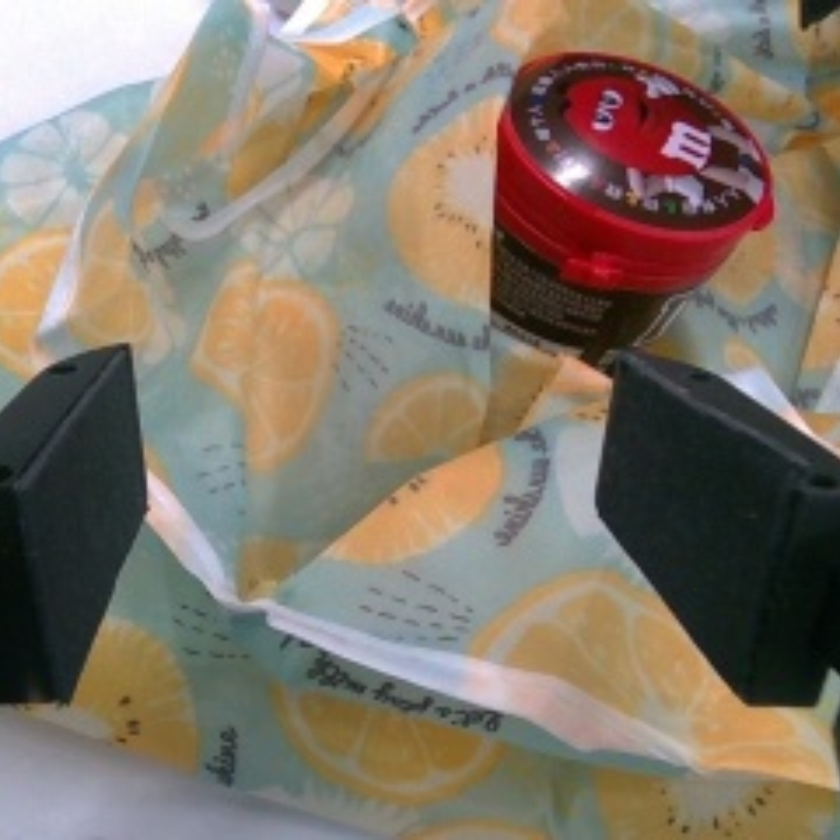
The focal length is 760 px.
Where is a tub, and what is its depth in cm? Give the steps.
Pixel: (628, 197)
Edge pixels: (494, 201), (770, 209)
Size in the image = √((770 - 494)² + (209 - 201)²) = 276 px
Actual size ≈ 6.1 cm
Distance from the camera = focal length · actual size / size in the image = 760 · 6.1 / 276 = 16.8 cm
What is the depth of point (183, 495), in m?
0.136
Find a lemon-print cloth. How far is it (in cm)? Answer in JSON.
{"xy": [278, 351], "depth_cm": 17.1}
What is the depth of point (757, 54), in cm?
24.3
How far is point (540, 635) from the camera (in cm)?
11.4
